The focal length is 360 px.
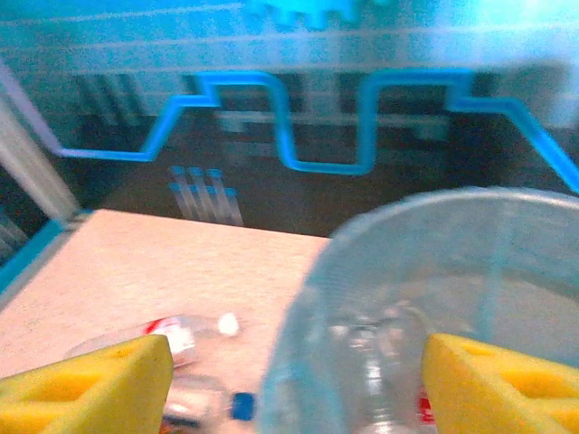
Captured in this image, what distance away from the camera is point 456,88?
394 millimetres

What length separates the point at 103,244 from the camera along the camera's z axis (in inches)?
27.25

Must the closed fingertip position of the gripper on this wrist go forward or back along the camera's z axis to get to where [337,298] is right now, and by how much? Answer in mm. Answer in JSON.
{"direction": "forward", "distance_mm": 149}

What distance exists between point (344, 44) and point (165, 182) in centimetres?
40.8

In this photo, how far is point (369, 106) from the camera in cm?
43.9

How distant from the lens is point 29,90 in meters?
0.588

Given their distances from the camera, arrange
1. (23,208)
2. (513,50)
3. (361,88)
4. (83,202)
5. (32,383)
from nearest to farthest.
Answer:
(32,383), (513,50), (361,88), (23,208), (83,202)

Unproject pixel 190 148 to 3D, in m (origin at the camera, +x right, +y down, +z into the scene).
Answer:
(-0.163, -0.117, 0.575)

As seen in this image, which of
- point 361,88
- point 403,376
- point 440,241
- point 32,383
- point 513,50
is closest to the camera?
point 32,383

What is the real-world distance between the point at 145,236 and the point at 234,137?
0.979ft

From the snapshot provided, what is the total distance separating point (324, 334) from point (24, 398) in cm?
17.2

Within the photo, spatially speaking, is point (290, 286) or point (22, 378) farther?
point (290, 286)

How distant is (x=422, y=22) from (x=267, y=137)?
245mm

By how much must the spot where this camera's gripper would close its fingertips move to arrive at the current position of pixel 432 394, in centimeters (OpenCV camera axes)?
(3.4, 0.9, -0.5)

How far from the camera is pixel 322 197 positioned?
0.566 m

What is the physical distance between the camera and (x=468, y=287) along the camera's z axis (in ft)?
1.025

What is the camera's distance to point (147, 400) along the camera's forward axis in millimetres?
80

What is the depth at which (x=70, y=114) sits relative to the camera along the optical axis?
23.60 inches

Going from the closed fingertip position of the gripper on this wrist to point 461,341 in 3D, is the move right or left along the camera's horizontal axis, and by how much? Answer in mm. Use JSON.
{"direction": "right", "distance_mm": 39}

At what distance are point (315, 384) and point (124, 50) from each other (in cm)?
49.8

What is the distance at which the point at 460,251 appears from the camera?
287 millimetres

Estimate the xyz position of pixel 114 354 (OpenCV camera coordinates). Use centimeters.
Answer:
(-3.9, 3.0, 7.8)

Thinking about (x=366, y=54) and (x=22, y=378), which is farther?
(x=366, y=54)

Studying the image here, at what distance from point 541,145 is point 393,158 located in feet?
0.553

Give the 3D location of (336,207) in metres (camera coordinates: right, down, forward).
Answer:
(0.074, -0.021, 0.572)

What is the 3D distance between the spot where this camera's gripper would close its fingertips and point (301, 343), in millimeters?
112

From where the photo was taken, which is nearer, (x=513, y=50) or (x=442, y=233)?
(x=442, y=233)
